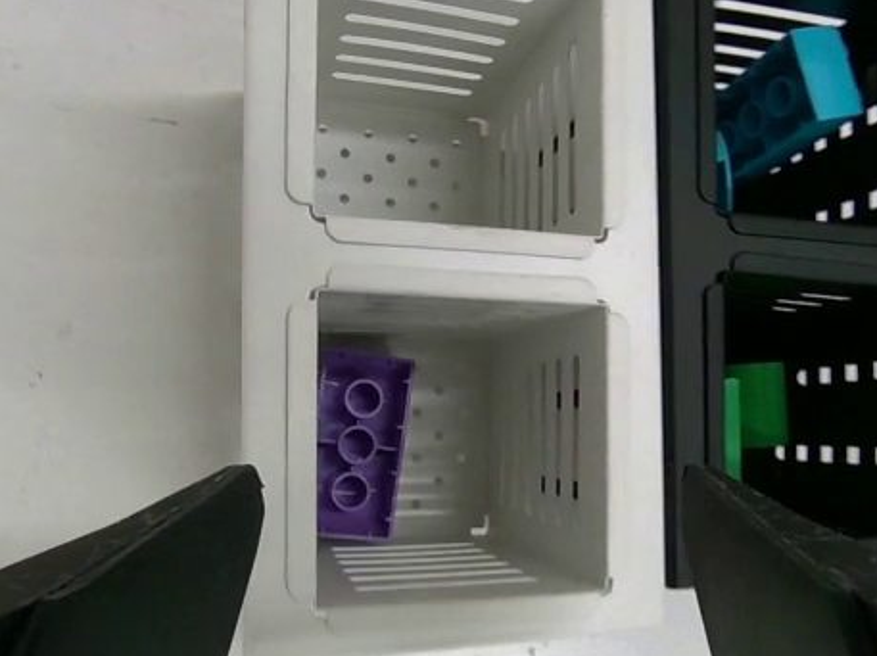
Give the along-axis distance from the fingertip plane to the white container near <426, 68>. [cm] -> The gripper's remaining advance to be level with the white container near <426, 68> is 16.7 centimetres.
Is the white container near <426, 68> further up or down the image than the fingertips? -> In the image, the white container near <426, 68> appears further up.
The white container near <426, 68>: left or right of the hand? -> Measured against the claw, the white container near <426, 68> lies left.
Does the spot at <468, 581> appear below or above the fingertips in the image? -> The spot at <468, 581> appears below the fingertips in the image.
